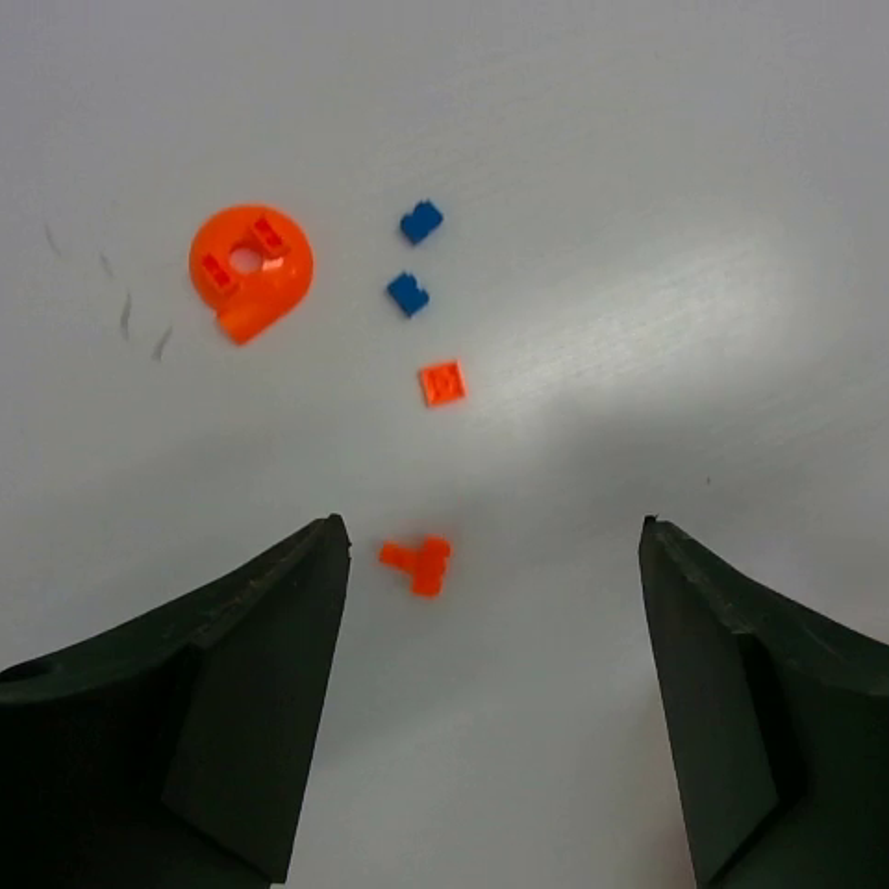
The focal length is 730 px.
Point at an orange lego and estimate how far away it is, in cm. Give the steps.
Location: (247, 300)
Opposite edges: (214, 215), (286, 311)
Apparent size = sqrt((286 - 214)^2 + (311 - 215)^2) = 120 px
Actual size: about 4.6 cm
Distance = focal length * actual size / apparent size = 730 * 4.6 / 120 = 28.0 cm
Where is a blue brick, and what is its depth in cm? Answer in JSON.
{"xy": [425, 221], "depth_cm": 29.2}
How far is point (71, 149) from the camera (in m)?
0.28
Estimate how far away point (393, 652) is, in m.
0.30
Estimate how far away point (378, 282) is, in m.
0.30
